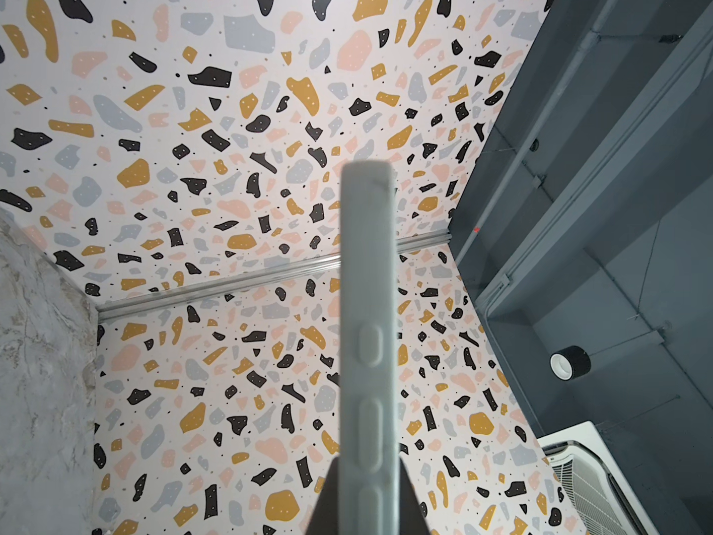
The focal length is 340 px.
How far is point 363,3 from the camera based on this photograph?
1.674 ft

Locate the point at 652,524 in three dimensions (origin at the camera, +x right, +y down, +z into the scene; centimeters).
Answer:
(161.9, 131.1, 176.1)

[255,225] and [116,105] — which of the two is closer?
[116,105]

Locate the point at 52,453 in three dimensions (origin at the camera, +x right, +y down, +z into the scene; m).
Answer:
(-0.448, 0.256, 0.498)

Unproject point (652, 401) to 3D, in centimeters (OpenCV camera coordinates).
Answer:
(209.7, 88.8, 232.0)

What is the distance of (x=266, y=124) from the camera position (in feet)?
1.961

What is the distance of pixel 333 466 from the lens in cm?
8.5

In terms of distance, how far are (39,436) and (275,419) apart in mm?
390

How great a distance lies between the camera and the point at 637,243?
7.705 feet

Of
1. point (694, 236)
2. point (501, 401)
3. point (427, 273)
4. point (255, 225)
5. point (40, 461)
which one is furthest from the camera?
point (694, 236)

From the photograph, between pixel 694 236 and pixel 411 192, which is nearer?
pixel 411 192

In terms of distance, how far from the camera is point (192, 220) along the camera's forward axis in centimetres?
69.7

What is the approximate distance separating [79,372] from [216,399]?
0.251m

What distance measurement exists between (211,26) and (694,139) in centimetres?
271.8

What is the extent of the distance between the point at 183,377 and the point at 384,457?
822 millimetres

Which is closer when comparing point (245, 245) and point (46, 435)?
point (46, 435)

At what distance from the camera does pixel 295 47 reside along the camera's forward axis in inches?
20.56

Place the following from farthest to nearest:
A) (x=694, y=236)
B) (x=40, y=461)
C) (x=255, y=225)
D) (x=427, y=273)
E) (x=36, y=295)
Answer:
(x=694, y=236) → (x=427, y=273) → (x=255, y=225) → (x=36, y=295) → (x=40, y=461)

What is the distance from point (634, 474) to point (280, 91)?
2.597 meters

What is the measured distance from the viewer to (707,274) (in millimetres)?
2006

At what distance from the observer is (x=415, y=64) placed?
614 millimetres

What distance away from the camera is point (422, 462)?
2.474 ft

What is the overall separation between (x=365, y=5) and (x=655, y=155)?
2.352 metres
